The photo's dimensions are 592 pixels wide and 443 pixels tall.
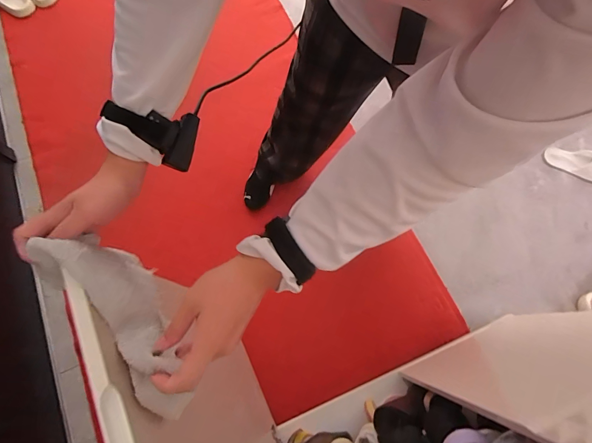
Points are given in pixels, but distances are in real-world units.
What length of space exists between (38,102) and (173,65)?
1409mm

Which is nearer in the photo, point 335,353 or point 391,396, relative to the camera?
point 391,396

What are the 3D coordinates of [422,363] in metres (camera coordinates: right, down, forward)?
(0.370, 0.418, 0.994)

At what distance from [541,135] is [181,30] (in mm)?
321

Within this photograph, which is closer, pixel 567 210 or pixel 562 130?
pixel 562 130

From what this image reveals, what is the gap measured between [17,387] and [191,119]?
1.055 metres

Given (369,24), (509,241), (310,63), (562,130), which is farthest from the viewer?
(509,241)

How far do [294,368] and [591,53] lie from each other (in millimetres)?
1052

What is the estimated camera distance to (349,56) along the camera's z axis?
562mm

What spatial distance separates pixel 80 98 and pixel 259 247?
1541 mm

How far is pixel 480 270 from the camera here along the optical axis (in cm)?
113.6

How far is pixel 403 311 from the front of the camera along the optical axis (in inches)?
44.95

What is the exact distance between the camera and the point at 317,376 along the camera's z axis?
1.044 m

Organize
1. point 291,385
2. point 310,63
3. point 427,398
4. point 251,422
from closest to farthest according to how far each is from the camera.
point 310,63
point 427,398
point 251,422
point 291,385

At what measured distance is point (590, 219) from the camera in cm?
117.0

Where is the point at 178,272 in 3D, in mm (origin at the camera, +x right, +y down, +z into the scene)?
(-395, 173, 1143)

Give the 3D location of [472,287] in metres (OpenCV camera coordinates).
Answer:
(0.583, 0.219, 1.112)

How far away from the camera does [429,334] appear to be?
3.501ft

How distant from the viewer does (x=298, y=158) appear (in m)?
1.001

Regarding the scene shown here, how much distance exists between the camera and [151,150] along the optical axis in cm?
37.1

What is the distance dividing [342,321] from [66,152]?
1240mm

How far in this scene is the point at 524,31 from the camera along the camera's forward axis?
19.4 centimetres
